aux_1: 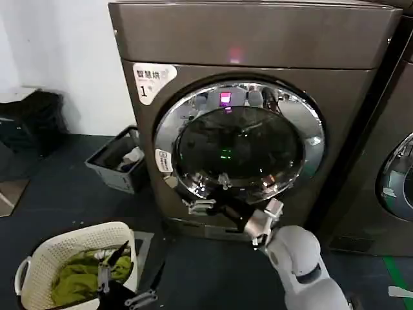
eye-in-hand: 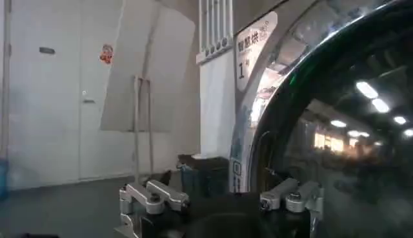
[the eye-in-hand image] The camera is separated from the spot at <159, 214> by 17 cm.
